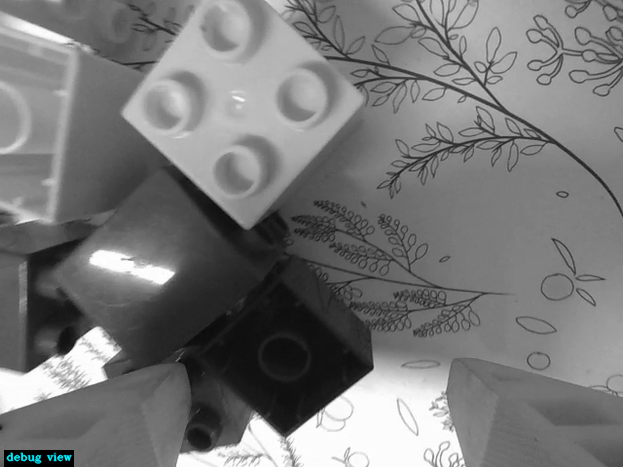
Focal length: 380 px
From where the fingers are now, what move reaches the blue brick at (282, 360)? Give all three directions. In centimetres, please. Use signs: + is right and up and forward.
-0.9, 0.2, 0.4
